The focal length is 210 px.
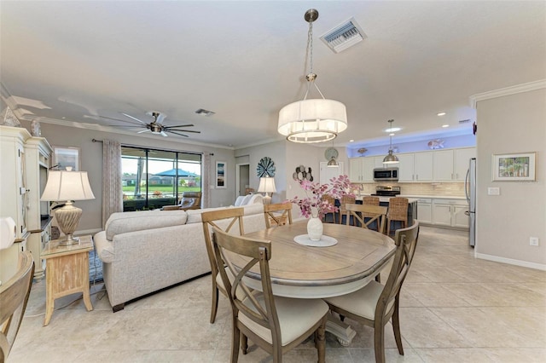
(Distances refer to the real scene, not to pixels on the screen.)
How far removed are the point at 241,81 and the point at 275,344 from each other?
283 centimetres

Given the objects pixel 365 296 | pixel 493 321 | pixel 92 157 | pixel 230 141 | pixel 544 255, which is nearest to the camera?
pixel 365 296

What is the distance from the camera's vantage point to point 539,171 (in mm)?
2916

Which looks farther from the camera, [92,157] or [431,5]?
[92,157]

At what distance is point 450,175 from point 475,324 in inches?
197

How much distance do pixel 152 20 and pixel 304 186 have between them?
189 cm

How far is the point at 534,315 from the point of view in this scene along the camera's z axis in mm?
1950

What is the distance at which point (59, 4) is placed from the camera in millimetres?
1621

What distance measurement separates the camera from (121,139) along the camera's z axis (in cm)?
557

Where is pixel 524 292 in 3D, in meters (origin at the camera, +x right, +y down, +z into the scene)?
(2.78, 1.23, 2.35)

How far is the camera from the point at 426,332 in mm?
1759

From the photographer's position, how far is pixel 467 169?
5402mm

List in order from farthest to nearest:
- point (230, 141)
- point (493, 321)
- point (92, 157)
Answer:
point (230, 141), point (92, 157), point (493, 321)

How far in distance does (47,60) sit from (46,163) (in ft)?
8.19

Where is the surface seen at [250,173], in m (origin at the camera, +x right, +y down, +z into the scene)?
(-0.79, -0.28, 7.41)

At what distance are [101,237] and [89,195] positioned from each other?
53cm

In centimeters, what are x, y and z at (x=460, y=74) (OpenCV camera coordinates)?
(232, -133, 263)

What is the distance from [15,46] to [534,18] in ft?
15.5

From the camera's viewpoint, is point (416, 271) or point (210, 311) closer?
point (210, 311)

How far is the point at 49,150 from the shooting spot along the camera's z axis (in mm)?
3977

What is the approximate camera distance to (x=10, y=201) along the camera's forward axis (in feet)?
7.56

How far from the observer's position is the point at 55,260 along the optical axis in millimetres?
1877
